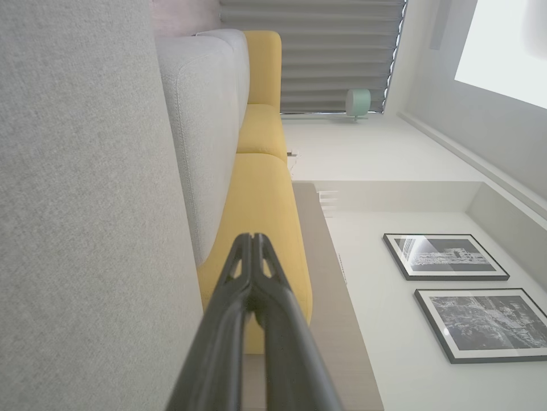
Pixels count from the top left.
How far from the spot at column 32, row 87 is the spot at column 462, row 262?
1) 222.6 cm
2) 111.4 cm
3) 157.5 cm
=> 1
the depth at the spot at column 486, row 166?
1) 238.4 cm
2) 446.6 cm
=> 1
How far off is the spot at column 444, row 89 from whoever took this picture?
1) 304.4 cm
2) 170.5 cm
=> 1
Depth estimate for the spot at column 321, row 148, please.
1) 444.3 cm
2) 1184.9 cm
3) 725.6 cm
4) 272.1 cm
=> 4
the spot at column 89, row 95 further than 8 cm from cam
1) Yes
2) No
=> 1
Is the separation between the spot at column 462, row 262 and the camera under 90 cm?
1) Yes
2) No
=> 2
